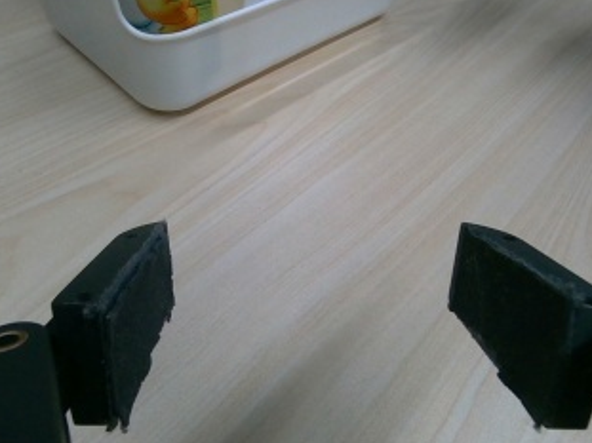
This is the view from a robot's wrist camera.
Is the spot at (113, 147) less than 3 inches out from the lens? (yes/no) No.
Depth reading at the bin @ (187, 73)? 7.9 inches.
